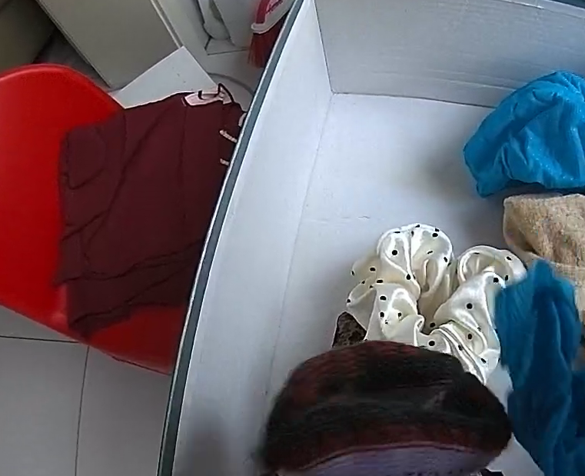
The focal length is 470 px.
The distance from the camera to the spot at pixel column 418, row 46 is 0.247 m.
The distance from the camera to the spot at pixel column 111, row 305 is 0.568 m.
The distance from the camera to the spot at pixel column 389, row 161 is 0.268 m.
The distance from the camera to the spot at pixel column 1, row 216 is 0.520 m.
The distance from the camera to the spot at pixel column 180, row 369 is 0.143 m.
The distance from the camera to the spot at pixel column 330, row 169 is 0.273 m.
